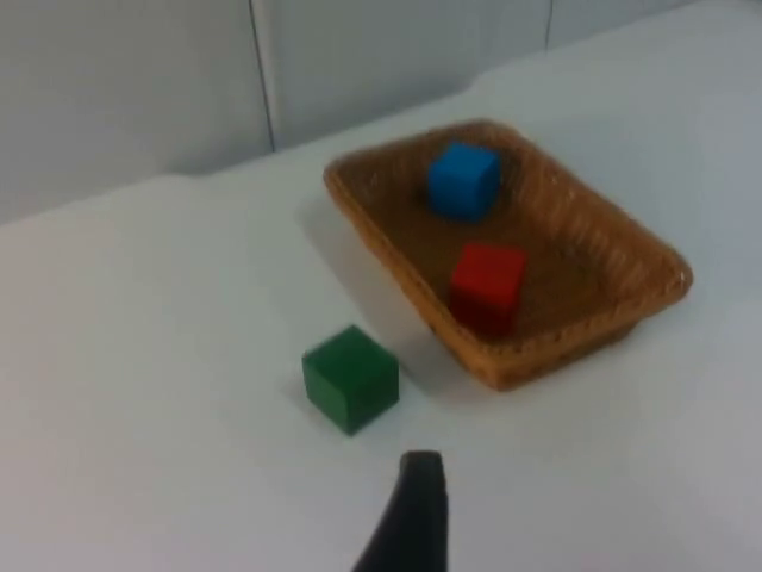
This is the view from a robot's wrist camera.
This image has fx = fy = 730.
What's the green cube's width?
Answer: 2.7 in.
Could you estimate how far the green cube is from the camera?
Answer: 19.6 in.
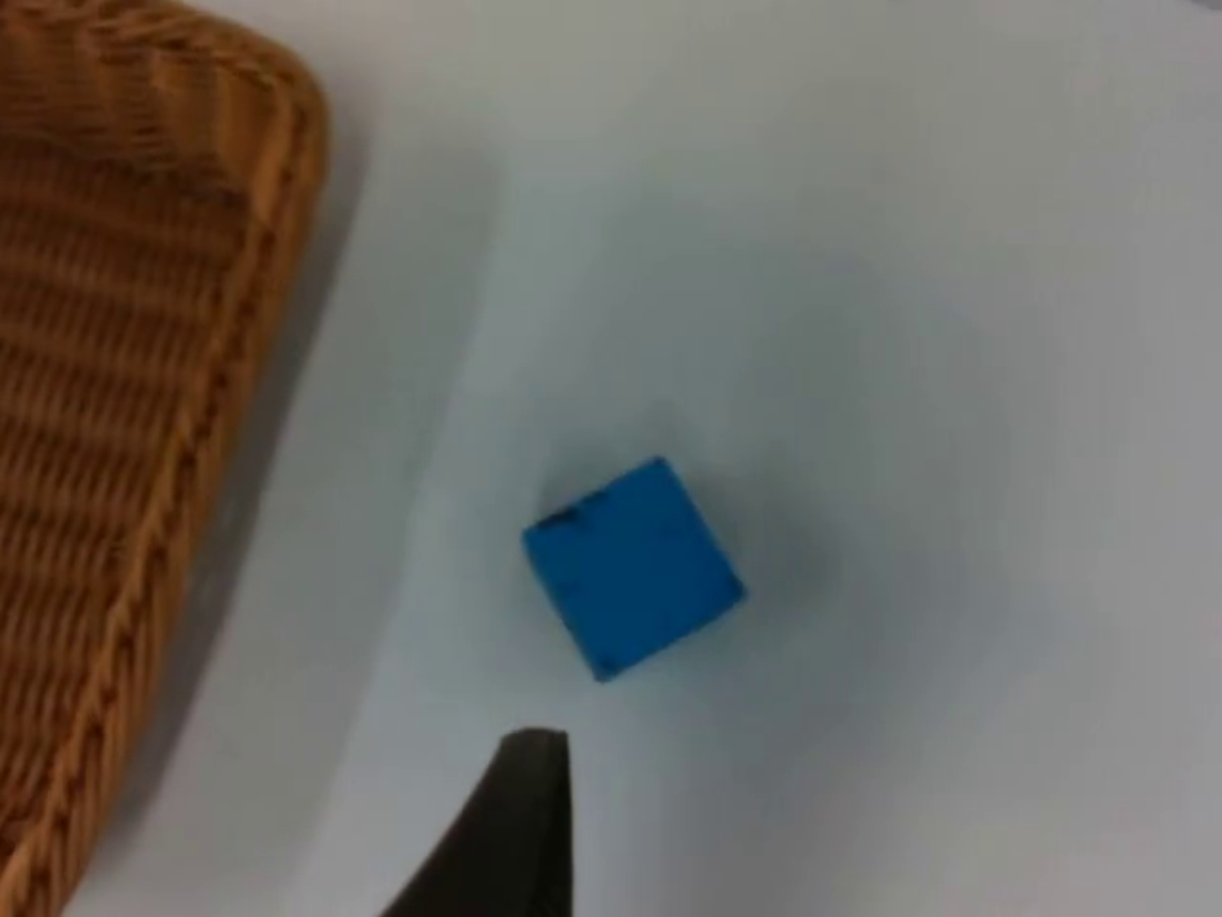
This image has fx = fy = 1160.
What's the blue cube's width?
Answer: 2.0 in.
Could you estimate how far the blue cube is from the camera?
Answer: 13.4 in.
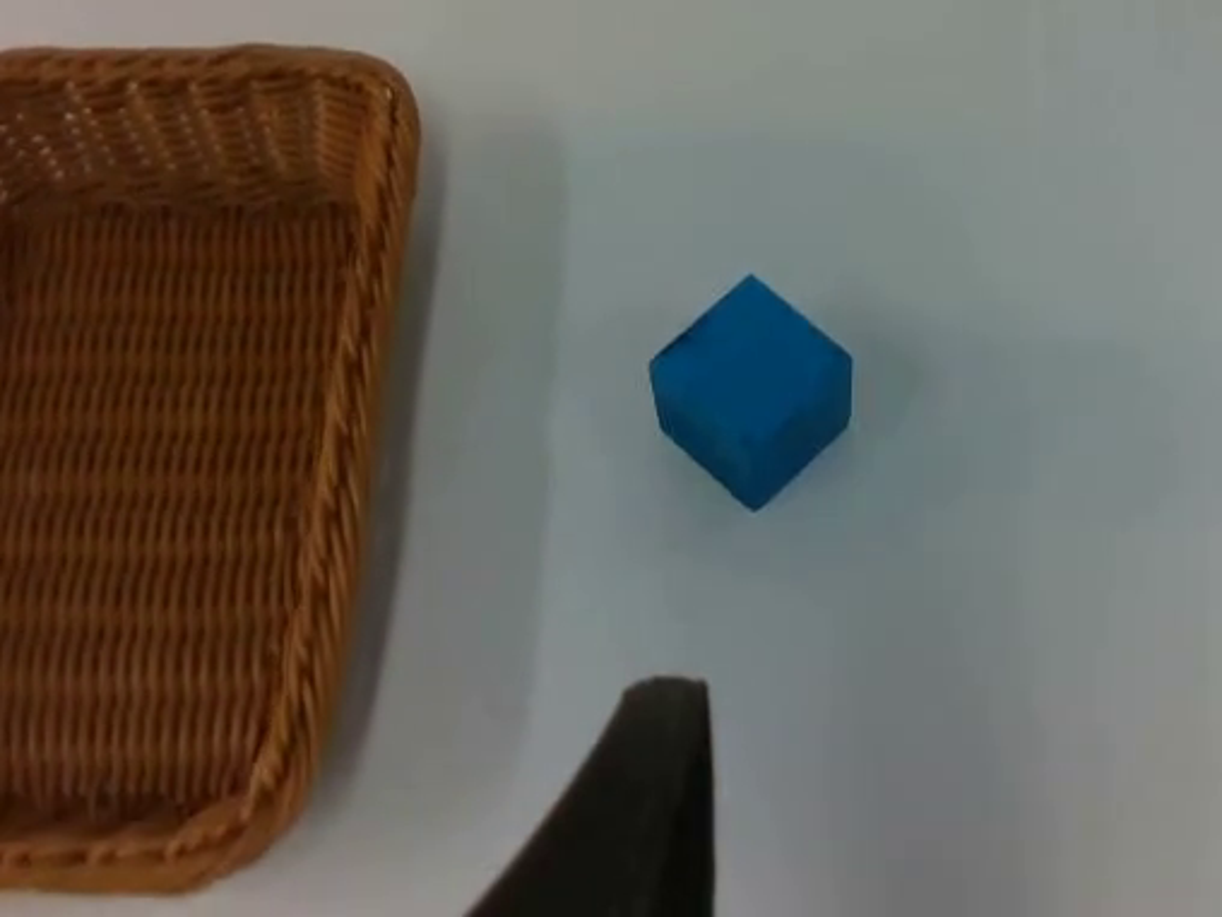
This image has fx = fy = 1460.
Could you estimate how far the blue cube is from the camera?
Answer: 18.9 in.
